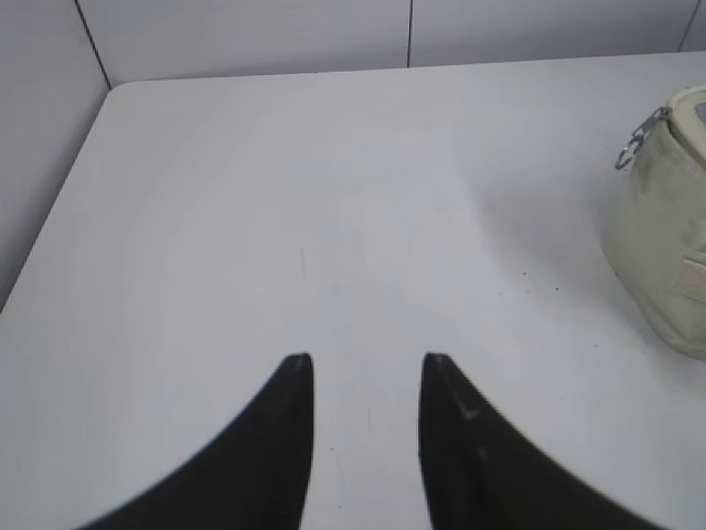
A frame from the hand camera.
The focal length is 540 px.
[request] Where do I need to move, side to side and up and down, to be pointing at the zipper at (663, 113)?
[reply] right: 21.1 cm, up: 2.6 cm
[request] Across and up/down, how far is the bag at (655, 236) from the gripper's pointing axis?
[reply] right: 21.4 cm, down: 5.9 cm
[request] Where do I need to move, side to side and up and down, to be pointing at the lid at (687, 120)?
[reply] right: 22.2 cm, up: 2.3 cm
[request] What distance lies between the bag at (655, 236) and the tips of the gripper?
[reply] 35.3 cm
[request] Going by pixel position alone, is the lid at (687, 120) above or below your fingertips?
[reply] above
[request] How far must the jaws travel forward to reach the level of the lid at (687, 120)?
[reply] 27.8 cm
